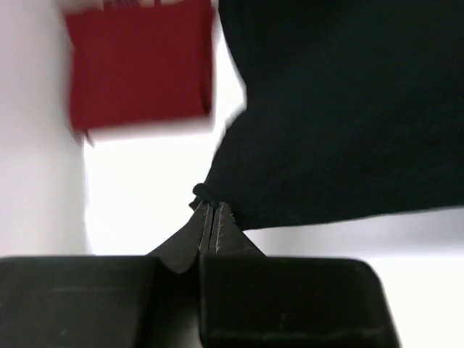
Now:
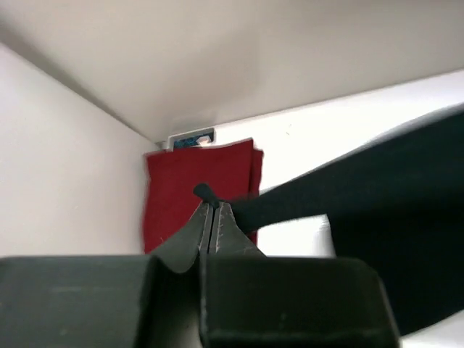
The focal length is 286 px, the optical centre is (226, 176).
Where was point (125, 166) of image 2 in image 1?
[30, 20]
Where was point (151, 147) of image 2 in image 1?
[70, 4]
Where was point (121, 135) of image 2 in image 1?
out of view
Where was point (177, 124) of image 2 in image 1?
out of view
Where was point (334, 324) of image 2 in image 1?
on the gripper
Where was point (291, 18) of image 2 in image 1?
out of view
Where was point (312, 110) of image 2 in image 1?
out of view
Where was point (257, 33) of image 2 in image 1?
out of view
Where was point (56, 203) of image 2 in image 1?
out of view
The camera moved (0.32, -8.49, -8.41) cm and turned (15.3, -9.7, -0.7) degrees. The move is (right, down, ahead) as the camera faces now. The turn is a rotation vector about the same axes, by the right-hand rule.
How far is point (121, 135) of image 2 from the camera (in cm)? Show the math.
Same point in image 1: out of view, so can't triangulate
Depth by eye ≈ 57.1 cm
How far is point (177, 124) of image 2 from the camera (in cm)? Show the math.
Same point in image 1: out of view, so can't triangulate
Depth by eye ≈ 60.9 cm
